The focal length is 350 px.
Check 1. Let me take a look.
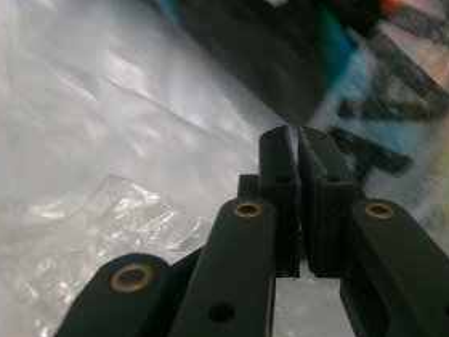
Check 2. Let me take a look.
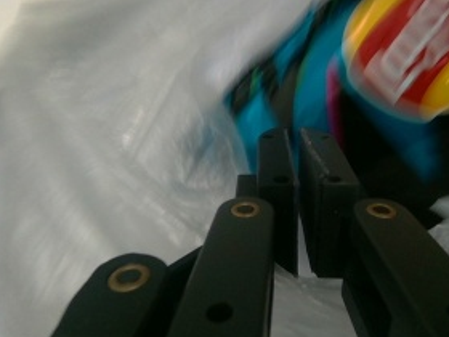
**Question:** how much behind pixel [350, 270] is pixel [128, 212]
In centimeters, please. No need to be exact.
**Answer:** 9 centimetres farther.

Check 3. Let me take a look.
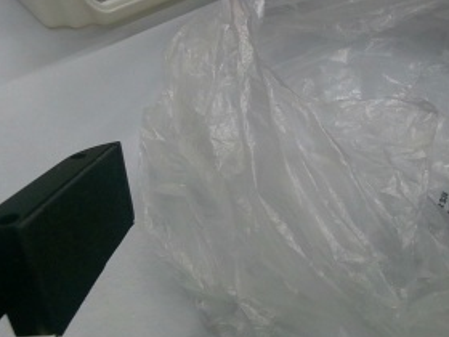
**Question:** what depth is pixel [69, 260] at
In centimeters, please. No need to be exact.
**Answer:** 7 centimetres or so.

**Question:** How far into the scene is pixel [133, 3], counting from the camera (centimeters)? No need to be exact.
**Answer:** It's about 28 centimetres away.

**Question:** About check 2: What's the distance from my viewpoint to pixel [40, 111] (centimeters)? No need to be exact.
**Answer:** The depth is 18 centimetres.

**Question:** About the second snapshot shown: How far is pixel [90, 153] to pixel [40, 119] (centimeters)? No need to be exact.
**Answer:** I get 3 centimetres.

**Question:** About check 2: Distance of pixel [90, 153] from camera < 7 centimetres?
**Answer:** nope

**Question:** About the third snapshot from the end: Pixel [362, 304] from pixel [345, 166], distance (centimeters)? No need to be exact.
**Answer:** The distance is about 3 centimetres.

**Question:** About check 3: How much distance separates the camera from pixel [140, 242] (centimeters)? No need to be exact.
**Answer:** Estimated at 17 centimetres.

